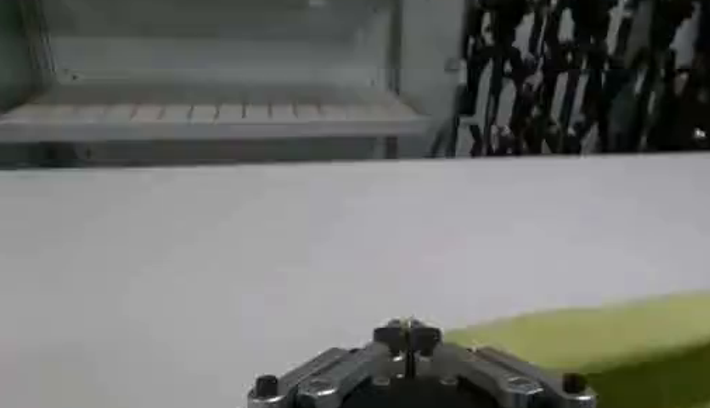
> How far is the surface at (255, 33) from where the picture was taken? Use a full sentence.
The surface at (255, 33) has a depth from the camera of 1.29 meters.
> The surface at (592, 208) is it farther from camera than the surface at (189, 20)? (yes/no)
No
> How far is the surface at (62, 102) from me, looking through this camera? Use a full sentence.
The picture puts the surface at (62, 102) at a depth of 1.09 meters.
